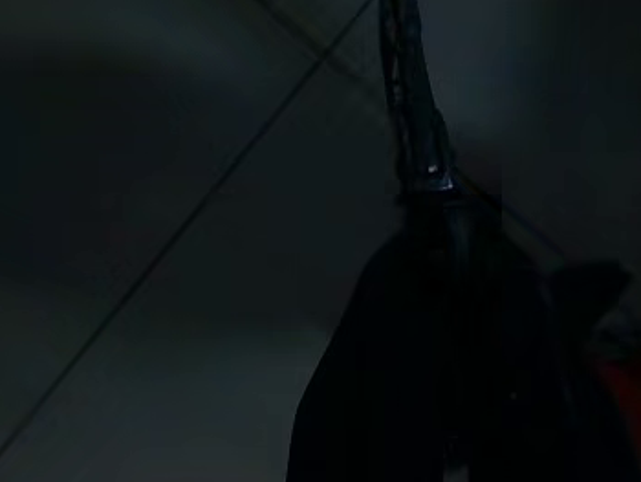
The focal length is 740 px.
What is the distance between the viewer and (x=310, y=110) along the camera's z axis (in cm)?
58.7

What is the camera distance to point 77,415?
0.646 metres

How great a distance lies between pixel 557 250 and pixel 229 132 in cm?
28.5

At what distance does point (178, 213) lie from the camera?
0.611 meters

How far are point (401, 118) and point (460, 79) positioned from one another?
498 millimetres

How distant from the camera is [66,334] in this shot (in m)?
0.636

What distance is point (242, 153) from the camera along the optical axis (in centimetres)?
59.8

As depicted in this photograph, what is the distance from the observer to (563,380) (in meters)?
0.073

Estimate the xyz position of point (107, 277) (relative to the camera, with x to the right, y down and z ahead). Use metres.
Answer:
(-0.174, 0.029, 0.626)

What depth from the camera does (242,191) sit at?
23.81 inches

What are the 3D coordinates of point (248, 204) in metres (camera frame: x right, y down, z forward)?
(-0.058, -0.031, 0.607)

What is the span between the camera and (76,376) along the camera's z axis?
0.641 meters

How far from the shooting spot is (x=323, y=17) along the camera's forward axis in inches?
22.38

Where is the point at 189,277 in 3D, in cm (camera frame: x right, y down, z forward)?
(-10.6, 2.9, 62.1)

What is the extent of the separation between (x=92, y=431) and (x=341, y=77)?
0.361 metres
